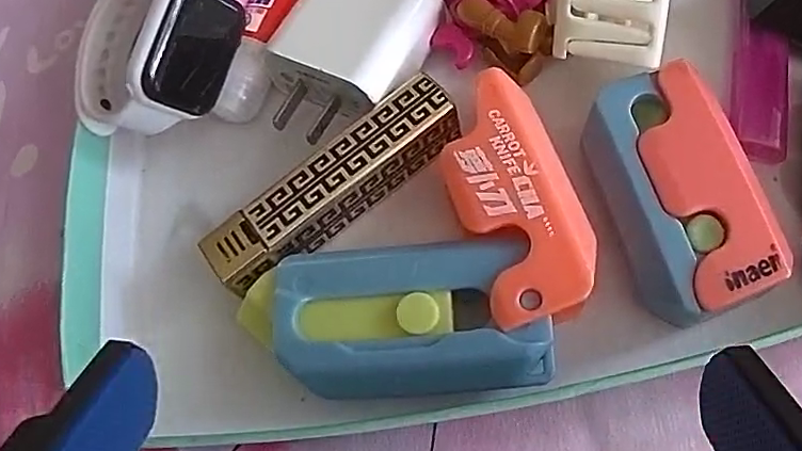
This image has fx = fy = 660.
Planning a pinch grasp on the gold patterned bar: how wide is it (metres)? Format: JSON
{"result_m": 0.021}
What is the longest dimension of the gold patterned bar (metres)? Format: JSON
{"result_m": 0.079}
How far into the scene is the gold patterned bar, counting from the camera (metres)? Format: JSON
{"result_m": 0.176}
